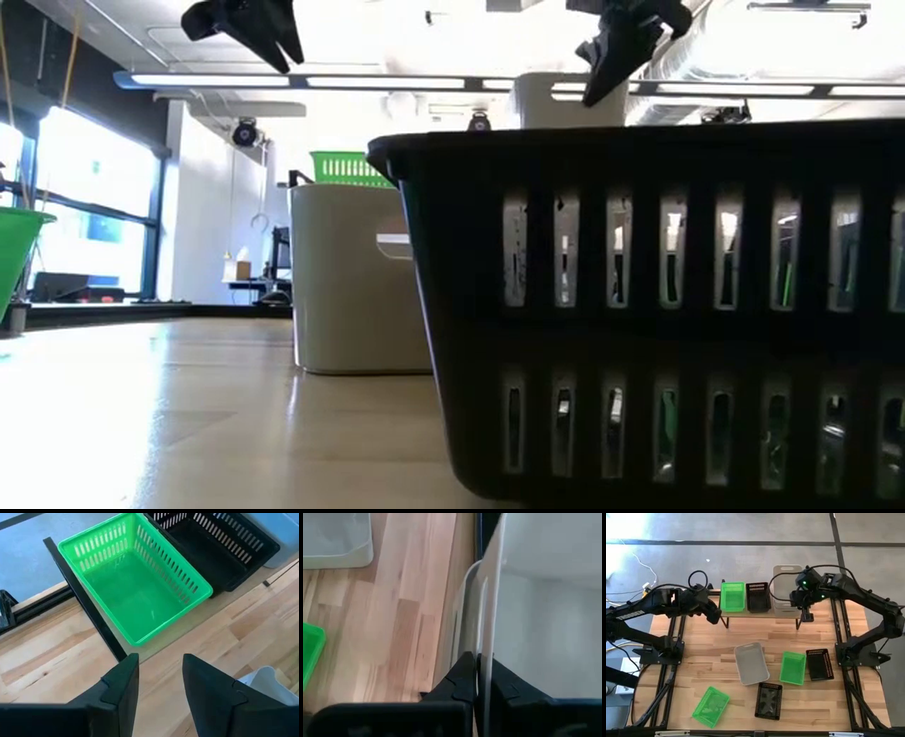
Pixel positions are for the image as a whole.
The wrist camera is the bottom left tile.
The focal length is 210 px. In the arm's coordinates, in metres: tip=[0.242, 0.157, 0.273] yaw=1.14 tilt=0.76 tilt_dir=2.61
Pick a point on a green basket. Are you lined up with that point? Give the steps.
Green basket: pixel (134, 584)
Where the gripper would land if lowered vertically: (137, 700)
Error right in the image ~ -0.014 m
Error up in the image ~ 0.152 m
Image right, in the arm's axes = (cos(yaw), sin(yaw)) = (cos(1.14), sin(1.14)) = (0.418, 0.909)
Image up, in the arm's axes = (-sin(yaw), cos(yaw)) = (-0.909, 0.418)
Move = error right * image right + error up * image up = -0.014 * (0.418, 0.909) + 0.152 * (-0.909, 0.418) = (-0.144, 0.051) m
New position = tip + move = (0.242, 0.157) + (-0.144, 0.051) = (0.098, 0.208) m
Length of the move = sqrt((-0.144)**2 + 0.051**2) = 0.153 m
Lined up (within 0.02 m)? 0.153 >= 0.02, so no
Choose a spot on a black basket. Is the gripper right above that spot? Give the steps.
Black basket: pixel (220, 536)
Where the gripper would land if lowered vertically: (137, 700)
Error right in the image ~ 0.121 m
Error up in the image ~ 0.236 m
Image right, in the arm's axes = (cos(yaw), sin(yaw)) = (cos(1.14), sin(1.14)) = (0.418, 0.909)
Image up, in the arm's axes = (-sin(yaw), cos(yaw)) = (-0.909, 0.418)
Move = error right * image right + error up * image up = 0.121 * (0.418, 0.909) + 0.236 * (-0.909, 0.418) = (-0.164, 0.209) m
New position = tip + move = (0.242, 0.157) + (-0.164, 0.209) = (0.078, 0.366) m
Length of the move = sqrt((-0.164)**2 + 0.209**2) = 0.266 m
Lined up (within 0.02 m)? 0.266 >= 0.02, so no
